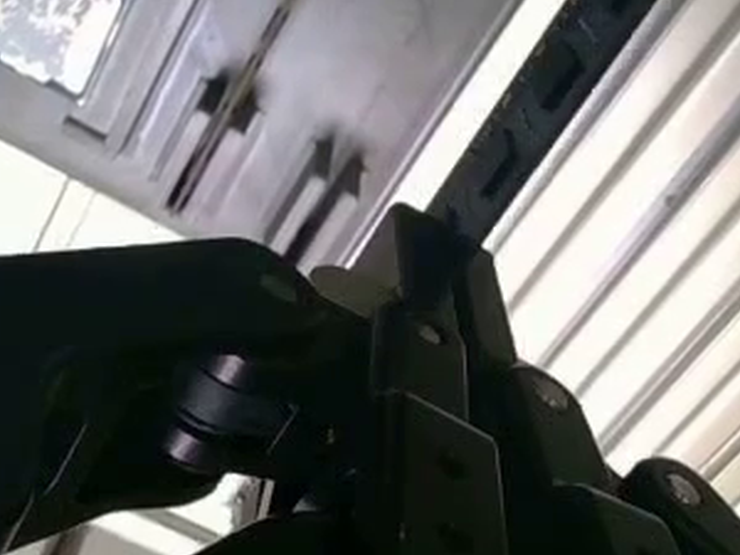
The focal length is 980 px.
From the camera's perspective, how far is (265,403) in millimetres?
108

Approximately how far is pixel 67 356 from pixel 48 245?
9.33 inches

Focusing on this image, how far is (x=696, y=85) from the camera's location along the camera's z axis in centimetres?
28.3

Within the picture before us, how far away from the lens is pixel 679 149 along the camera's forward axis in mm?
292

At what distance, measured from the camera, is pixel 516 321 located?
1.054ft

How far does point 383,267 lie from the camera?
0.145 meters

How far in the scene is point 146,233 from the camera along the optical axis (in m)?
0.310

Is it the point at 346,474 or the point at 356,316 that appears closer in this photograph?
the point at 346,474

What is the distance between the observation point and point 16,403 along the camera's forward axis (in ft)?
0.265

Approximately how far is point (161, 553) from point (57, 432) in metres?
0.299

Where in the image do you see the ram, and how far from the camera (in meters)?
(568, 48), 0.139 meters

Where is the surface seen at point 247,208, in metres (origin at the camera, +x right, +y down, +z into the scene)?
(-0.037, -0.021, 0.295)

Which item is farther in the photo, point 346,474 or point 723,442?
point 723,442

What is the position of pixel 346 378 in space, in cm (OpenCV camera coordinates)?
(-0.3, 1.2, 11.3)

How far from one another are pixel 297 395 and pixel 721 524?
0.051 meters

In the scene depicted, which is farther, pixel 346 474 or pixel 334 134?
pixel 334 134

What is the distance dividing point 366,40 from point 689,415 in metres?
0.172

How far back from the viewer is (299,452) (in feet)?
0.364
